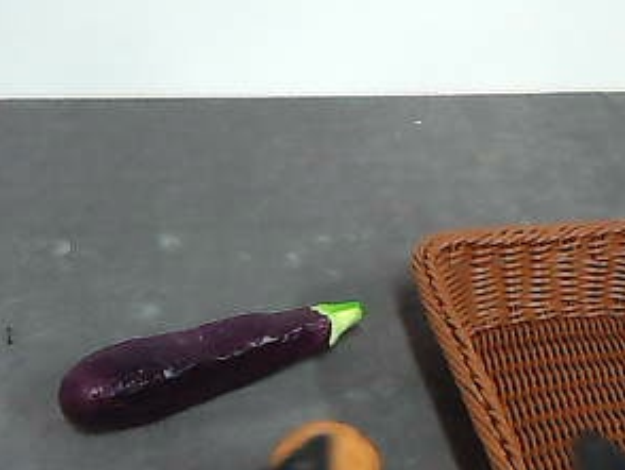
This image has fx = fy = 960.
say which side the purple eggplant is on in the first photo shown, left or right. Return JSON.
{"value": "left"}
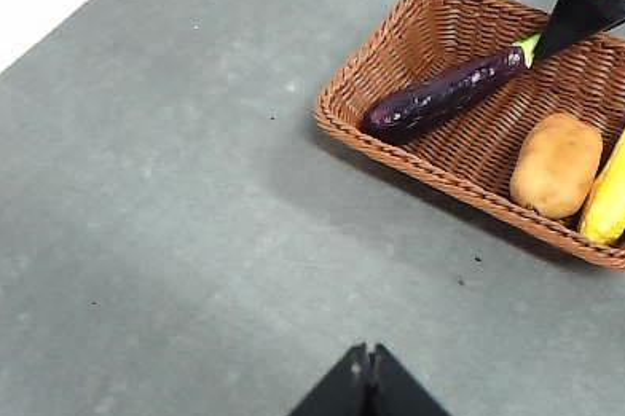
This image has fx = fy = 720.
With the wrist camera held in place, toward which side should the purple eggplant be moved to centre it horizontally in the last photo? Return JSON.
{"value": "left"}
